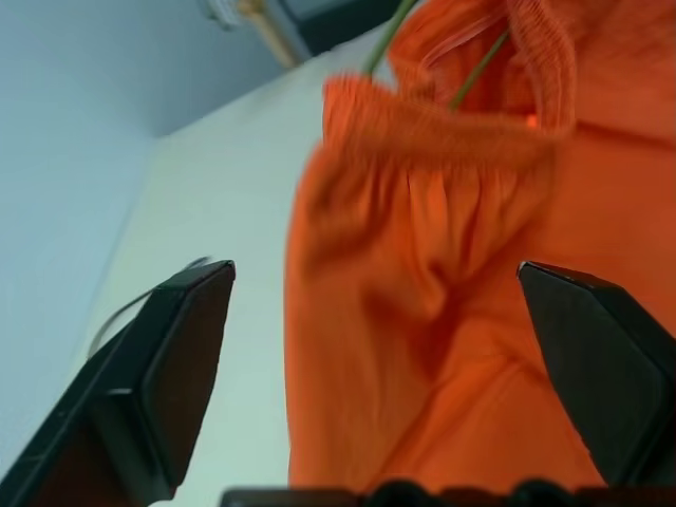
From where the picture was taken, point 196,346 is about 7.9 cm away.
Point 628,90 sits 31.8 cm from the camera.
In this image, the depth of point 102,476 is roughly 6.0 cm.
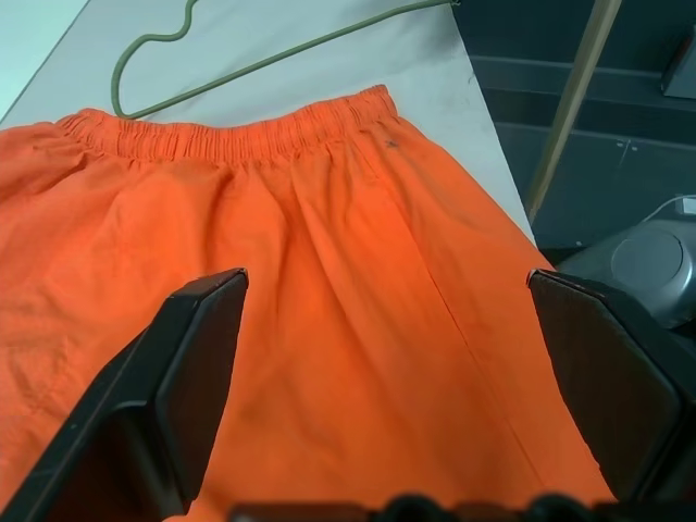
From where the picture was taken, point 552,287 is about 9.5 cm away.
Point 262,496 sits 15.3 cm from the camera.
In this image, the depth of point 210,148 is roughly 27.2 cm.
